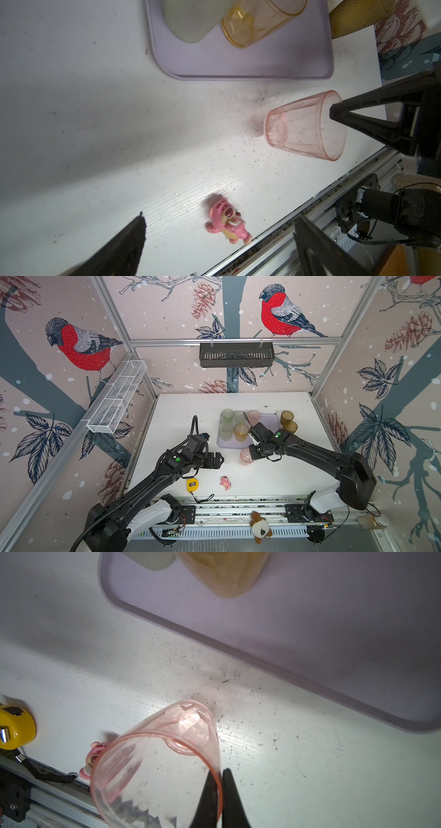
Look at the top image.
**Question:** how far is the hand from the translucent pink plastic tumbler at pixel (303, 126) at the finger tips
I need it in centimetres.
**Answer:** 13.7 centimetres

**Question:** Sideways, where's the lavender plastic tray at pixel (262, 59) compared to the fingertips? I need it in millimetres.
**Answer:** right: 78 millimetres

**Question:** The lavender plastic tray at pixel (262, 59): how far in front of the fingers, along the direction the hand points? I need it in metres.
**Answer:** 0.232 metres

